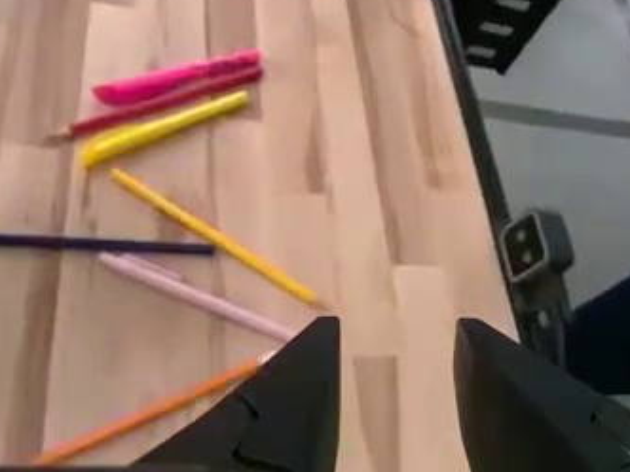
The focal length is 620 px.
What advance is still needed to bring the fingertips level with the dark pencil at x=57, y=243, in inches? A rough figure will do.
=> I'd say 10 inches.
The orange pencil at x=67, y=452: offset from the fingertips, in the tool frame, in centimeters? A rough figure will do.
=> You'd move 16 centimeters to the left, 16 centimeters down and 17 centimeters forward.
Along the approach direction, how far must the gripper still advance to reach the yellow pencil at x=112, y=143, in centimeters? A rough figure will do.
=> Looks like 32 centimeters.
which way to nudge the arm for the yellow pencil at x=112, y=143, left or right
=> Should be left.
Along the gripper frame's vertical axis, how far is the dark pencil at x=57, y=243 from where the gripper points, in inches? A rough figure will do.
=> The up/down move of the end effector in its own frame that lines it up with the dark pencil at x=57, y=243 is 3 inches down.
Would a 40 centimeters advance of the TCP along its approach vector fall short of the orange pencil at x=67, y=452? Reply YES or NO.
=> NO
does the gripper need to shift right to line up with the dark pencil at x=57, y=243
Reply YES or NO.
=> NO
